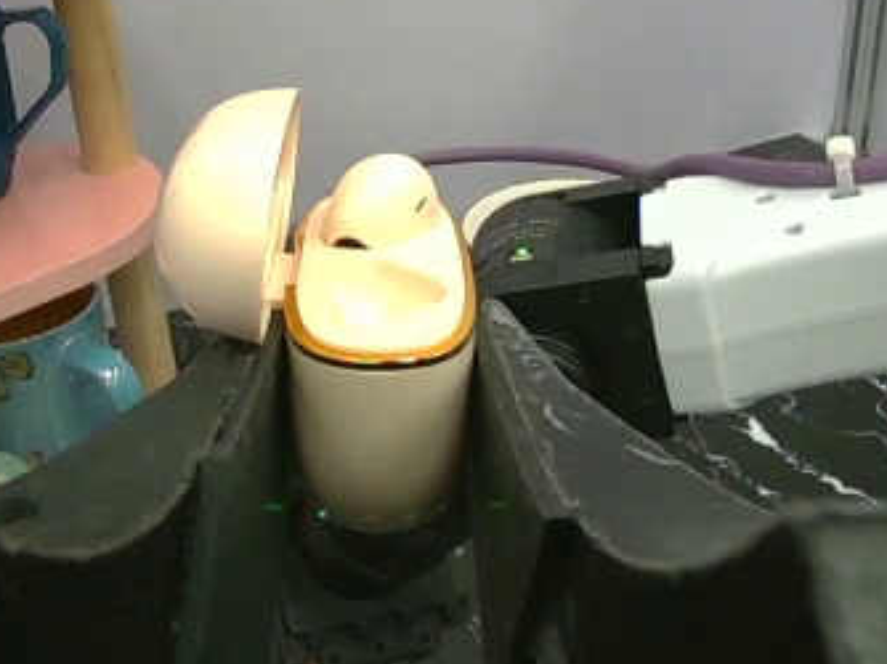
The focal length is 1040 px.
- camera depth of the charging case: 4.5in
- depth at the earbud: 5.1in
- true width of the earbud: 0.6in
